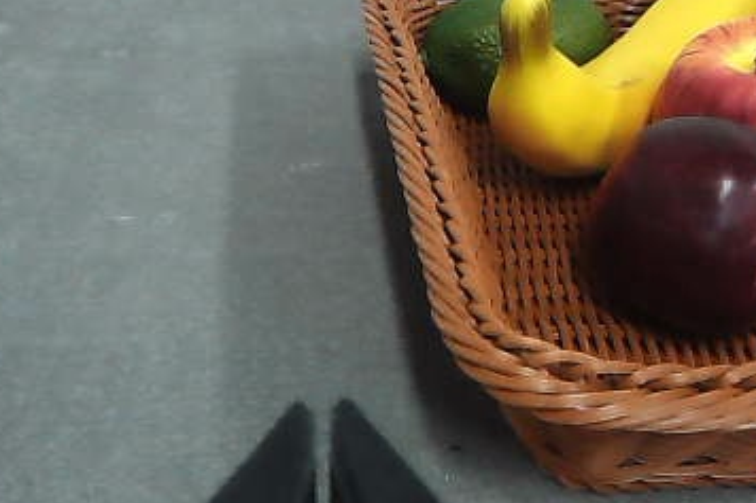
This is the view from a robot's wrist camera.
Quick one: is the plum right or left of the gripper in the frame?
Right
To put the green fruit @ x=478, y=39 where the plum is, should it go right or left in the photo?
Right
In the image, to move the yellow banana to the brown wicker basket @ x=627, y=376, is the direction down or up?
Down
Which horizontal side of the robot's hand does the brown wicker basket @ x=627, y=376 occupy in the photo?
Right
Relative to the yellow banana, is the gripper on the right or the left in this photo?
Left
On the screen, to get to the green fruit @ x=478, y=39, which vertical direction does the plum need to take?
Up
